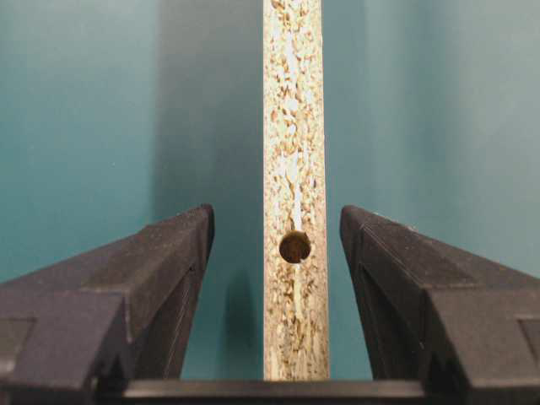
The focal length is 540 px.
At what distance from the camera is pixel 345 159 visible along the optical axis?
0.616ft

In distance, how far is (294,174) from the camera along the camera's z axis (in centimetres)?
13.7

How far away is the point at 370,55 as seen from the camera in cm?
19.3

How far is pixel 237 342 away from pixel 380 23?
0.407ft

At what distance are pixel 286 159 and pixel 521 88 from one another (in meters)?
0.10

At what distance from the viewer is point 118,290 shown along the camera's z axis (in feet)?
0.30

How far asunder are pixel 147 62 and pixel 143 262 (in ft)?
0.36

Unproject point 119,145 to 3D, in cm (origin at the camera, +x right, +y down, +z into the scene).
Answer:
(-5.0, -1.9, 19.1)

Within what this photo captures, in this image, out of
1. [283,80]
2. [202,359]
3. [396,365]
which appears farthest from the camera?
[202,359]

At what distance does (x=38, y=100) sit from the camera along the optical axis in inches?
7.66

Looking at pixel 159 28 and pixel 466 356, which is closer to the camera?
pixel 466 356

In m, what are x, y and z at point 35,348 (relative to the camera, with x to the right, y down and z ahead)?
(-0.036, 0.024, 0.087)

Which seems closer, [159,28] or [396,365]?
[396,365]

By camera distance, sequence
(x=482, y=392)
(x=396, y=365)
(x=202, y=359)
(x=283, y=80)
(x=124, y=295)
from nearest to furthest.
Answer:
(x=482, y=392) < (x=124, y=295) < (x=396, y=365) < (x=283, y=80) < (x=202, y=359)

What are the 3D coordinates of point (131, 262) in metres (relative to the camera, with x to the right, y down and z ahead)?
(-0.026, 0.013, 0.108)

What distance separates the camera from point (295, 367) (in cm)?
12.7

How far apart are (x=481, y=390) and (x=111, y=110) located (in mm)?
159

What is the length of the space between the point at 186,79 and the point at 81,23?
0.05 meters

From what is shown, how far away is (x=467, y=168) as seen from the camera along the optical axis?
0.19 meters

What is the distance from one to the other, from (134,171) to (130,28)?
0.05 metres

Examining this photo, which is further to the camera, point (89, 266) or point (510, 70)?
point (510, 70)

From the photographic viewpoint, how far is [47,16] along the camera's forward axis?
0.20 m

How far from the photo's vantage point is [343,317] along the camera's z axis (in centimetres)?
17.9
